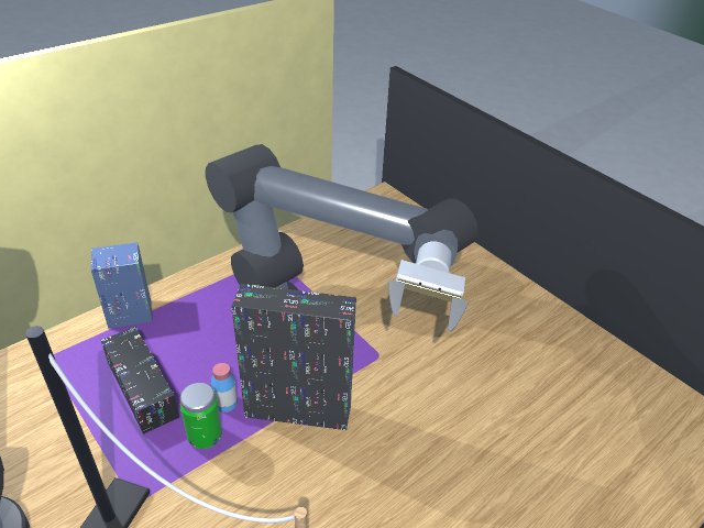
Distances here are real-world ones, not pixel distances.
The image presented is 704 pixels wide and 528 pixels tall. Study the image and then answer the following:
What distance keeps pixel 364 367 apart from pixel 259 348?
0.982 ft

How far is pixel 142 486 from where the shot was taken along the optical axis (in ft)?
3.608

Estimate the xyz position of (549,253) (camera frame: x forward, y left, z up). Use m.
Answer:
(1.467, -0.447, 0.024)

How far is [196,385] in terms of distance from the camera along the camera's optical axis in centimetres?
113.2

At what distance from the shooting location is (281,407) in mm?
1191

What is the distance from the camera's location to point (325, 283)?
4.969 ft

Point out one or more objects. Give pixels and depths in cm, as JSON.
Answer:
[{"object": "bottle", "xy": [224, 387], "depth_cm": 119.1}, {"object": "jar", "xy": [200, 415], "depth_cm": 110.8}, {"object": "box", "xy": [121, 285], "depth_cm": 132.3}]

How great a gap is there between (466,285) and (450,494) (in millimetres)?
543

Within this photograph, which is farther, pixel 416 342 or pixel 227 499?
pixel 416 342

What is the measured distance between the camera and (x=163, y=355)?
4.377ft

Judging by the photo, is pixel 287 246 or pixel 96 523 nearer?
pixel 96 523

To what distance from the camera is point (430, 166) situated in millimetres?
1668

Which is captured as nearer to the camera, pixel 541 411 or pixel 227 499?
pixel 227 499

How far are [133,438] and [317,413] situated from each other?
1.075 ft

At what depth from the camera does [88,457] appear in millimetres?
942

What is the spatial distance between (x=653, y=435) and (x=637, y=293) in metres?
0.284

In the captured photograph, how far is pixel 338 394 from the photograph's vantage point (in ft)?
3.753

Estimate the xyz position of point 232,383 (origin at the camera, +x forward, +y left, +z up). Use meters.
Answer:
(1.199, 0.215, -0.216)
